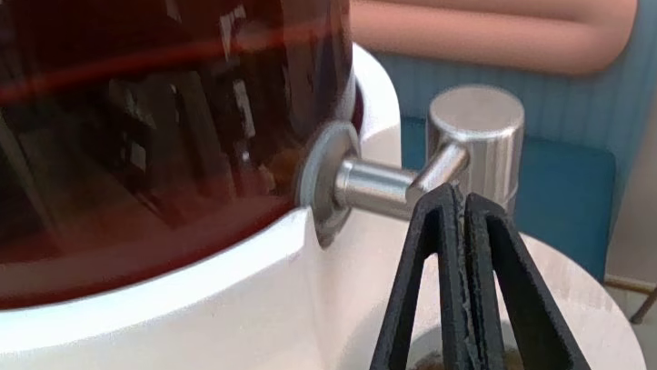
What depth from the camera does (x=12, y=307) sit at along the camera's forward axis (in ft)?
0.523

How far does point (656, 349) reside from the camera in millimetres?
1249

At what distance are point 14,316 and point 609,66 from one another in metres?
1.111

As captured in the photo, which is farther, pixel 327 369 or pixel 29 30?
pixel 327 369

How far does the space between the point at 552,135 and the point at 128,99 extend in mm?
1159

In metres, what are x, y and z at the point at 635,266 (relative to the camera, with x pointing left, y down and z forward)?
(-0.737, 0.194, 1.332)

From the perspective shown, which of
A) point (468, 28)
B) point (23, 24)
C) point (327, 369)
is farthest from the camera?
point (468, 28)

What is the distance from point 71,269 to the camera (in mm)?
158

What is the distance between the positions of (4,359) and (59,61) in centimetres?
7.1

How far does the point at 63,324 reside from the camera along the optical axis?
15.0cm

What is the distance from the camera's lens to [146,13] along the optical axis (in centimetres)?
13.8

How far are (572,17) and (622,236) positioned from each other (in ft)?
1.853

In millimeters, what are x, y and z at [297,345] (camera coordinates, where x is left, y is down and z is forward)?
(9, 50, 185)

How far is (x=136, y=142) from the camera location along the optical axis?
15.0 centimetres

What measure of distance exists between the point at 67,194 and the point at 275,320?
0.064 m

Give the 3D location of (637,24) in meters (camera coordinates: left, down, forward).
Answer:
(-0.539, -0.282, 0.996)

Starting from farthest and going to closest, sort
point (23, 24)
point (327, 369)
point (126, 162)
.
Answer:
point (327, 369), point (126, 162), point (23, 24)

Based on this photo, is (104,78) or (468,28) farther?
(468,28)

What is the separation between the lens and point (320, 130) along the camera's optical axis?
0.592ft

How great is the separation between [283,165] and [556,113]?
43.02 inches

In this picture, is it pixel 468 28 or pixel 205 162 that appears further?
pixel 468 28

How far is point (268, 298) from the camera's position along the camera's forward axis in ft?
0.552

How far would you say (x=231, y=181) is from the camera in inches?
6.44
